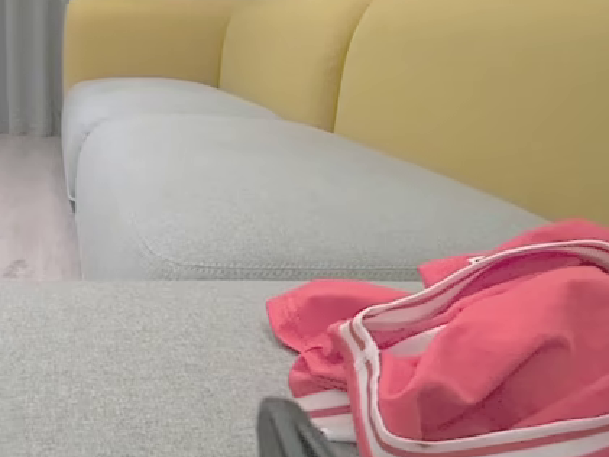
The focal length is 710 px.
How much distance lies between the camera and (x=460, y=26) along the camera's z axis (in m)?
1.380

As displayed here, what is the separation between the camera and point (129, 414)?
30.5 centimetres

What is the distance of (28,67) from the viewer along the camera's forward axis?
3.608m

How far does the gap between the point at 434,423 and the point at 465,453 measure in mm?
15

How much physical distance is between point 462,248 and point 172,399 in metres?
0.536

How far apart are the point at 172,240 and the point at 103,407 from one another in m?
0.452

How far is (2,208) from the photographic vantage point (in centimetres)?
214.3

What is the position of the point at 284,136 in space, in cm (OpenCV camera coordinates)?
(-4.4, -16.8, 140.6)

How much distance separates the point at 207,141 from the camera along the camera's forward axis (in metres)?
1.241

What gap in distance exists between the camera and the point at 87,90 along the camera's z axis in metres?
2.488

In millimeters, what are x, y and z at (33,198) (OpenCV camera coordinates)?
(-906, -120, 2336)

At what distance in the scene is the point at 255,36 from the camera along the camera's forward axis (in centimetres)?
255.0

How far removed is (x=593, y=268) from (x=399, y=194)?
64.4 centimetres

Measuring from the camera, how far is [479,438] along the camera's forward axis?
0.869ft

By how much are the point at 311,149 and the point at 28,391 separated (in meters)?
0.965

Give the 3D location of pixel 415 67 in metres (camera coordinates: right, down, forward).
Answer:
(0.195, -0.295, 1.506)

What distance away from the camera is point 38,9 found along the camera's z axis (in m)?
3.569

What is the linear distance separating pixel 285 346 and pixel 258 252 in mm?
342
